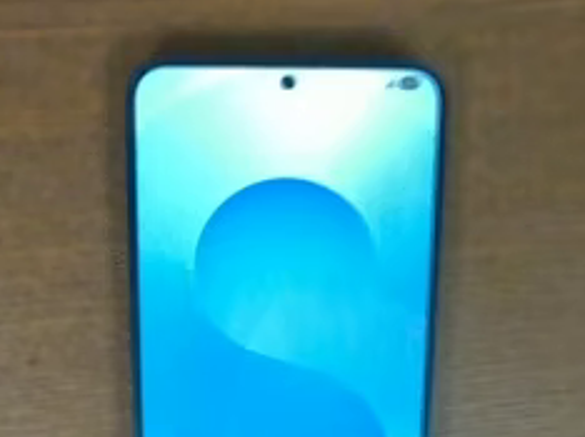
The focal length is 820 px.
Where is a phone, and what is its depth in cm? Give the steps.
Position in the image: (281, 151)
Edge pixels: (136, 357), (431, 357)
Size in pixels = 431 − 136 = 295 px
Actual size ≈ 7.5 cm
Distance from the camera = focal length × actual size ÷ size in pixels = 820 × 7.5 ÷ 295 = 20.8 cm
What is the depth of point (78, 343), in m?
0.210
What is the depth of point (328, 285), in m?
0.202
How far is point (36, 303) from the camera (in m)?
0.208
